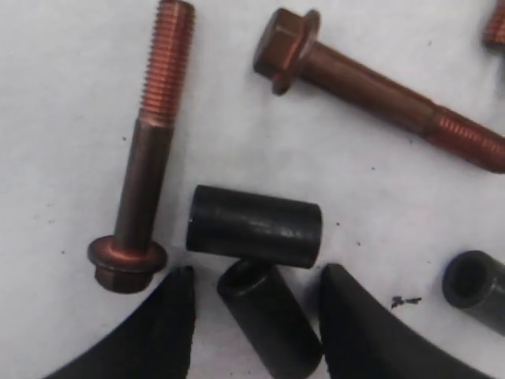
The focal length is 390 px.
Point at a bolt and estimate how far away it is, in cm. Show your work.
Pixel: (146, 181)
Endpoints: (116, 292), (194, 24)
Apparent size = √((194 - 116)² + (292 - 24)²) = 279 px
Physical size ≈ 7.0 cm
Depth = focal length · physical size / apparent size = 390 · 7.0 / 279 = 9.8 cm
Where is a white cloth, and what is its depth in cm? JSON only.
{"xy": [63, 63], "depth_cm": 9.2}
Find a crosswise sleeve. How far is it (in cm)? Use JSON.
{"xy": [254, 226], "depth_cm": 9.9}
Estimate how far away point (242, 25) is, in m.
0.091
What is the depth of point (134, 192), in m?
0.097
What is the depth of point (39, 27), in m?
0.089
